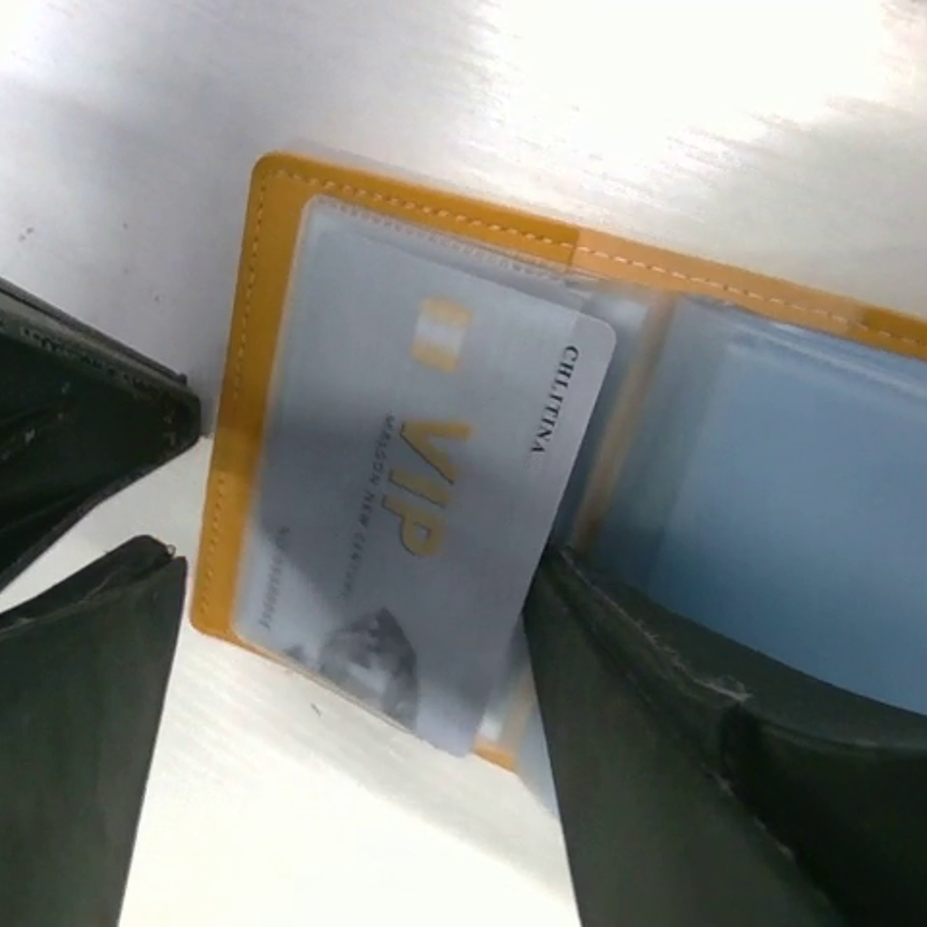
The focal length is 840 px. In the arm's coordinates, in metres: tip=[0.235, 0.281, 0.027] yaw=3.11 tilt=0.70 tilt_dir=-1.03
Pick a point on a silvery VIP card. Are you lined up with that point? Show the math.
Silvery VIP card: pixel (441, 365)
Spot straight below the gripper: (373, 542)
Error right in the picture: about 0.013 m
Error up in the picture: about 0.034 m
Picture right, in the arm's axes = (cos(yaw), sin(yaw)) = (cos(3.11), sin(3.11)) = (-1.000, 0.032)
Picture up, in the arm's axes = (-sin(yaw), cos(yaw)) = (-0.032, -1.000)
Move = error right * picture right + error up * picture up = 0.013 * (-1.000, 0.032) + 0.034 * (-0.032, -1.000) = (-0.014, -0.034) m
Goal = tip + move = (0.235, 0.281) + (-0.014, -0.034) = (0.221, 0.247) m
Length of the move = sqrt((-0.014)^2 + (-0.034)^2) = 0.037 m
Lined up (within 0.02 m)? 0.037 >= 0.02, so no
